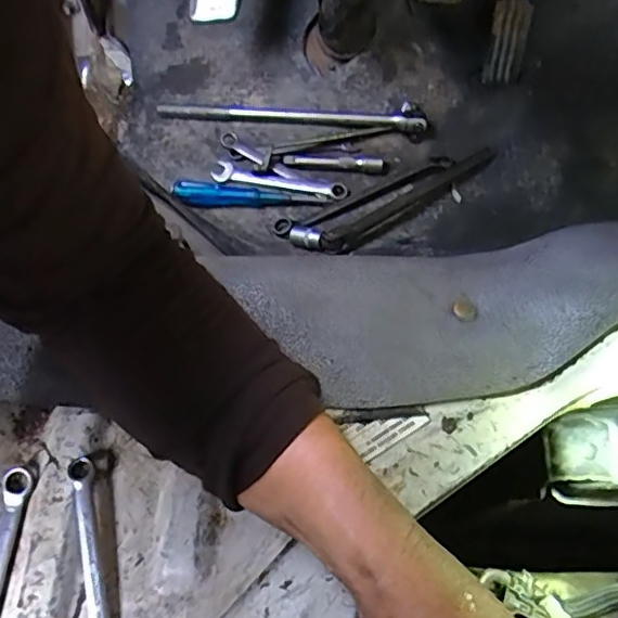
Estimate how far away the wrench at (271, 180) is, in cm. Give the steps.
Opposite edges: (210, 172), (348, 192)
True size across the line of sight ~ 17.8 cm
Apparent size = sqrt((348 - 210)**2 + (192 - 172)**2) = 139 px
Focal length ~ 600 px
Distance from the camera = focal length * true size / apparent size = 600 * 17.8 / 139 = 76.8 cm
